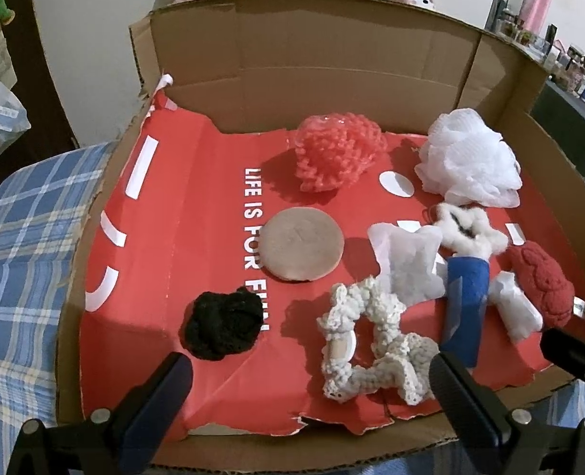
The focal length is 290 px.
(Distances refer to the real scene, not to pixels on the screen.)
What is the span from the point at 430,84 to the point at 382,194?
13.1 centimetres

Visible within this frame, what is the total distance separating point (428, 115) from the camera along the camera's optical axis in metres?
0.263

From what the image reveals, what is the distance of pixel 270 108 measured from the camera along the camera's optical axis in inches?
9.97

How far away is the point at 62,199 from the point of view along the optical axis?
0.230 m

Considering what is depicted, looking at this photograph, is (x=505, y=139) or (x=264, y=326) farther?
(x=505, y=139)

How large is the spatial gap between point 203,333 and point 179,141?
160 millimetres

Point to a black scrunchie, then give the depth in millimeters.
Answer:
(223,323), 132 millimeters

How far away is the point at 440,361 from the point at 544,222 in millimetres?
225

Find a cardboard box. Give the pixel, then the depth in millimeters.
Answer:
(309,69), 225 millimeters

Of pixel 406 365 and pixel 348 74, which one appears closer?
pixel 406 365

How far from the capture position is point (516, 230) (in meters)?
0.216

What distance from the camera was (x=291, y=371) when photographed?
0.145 meters

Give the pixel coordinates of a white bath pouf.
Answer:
(470, 157)

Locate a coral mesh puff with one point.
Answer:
(338, 153)

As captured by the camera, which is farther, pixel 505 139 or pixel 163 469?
pixel 505 139

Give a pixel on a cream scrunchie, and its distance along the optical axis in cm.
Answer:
[372,346], 14.5 cm

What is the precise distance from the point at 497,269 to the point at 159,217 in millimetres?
249

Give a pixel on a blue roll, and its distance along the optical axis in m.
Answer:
(465,313), 0.148 m

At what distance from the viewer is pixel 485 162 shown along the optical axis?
0.186m

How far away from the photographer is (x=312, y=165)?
0.199 metres

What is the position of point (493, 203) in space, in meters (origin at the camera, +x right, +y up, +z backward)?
(0.165, 0.033, -0.201)

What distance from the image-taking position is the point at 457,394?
7.4 cm

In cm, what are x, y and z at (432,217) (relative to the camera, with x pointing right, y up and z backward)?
(11.0, 1.8, -21.4)
